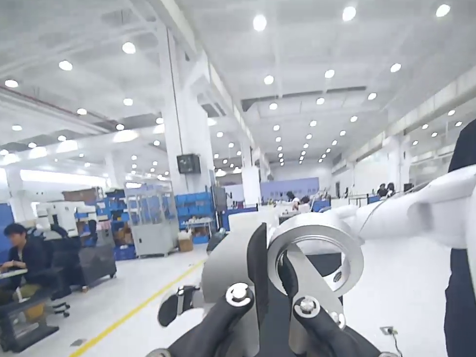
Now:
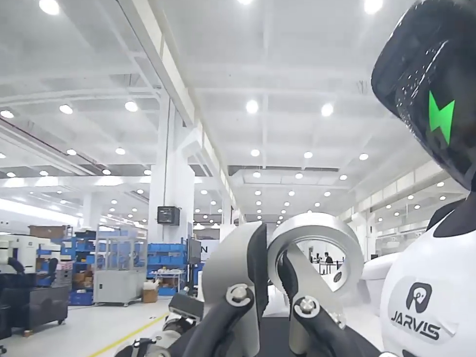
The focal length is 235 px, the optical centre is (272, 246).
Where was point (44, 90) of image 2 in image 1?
[39, 48]
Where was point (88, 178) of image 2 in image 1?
[104, 136]
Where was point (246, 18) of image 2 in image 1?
out of view
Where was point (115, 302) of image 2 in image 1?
[156, 253]
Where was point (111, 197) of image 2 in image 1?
[130, 153]
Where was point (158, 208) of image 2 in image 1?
[177, 158]
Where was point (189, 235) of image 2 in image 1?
[212, 182]
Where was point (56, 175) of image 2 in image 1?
[74, 138]
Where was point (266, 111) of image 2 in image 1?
[276, 25]
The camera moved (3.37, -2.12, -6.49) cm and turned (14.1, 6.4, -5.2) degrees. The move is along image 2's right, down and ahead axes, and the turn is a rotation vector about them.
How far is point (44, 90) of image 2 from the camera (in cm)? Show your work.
Same point in image 1: (39, 48)
Lens distortion: too large to triangulate
Depth by eye ≈ 516.0 cm
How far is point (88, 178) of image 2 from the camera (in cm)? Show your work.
Same point in image 1: (104, 136)
Lens distortion: too large to triangulate
Depth by eye ≈ 774.3 cm
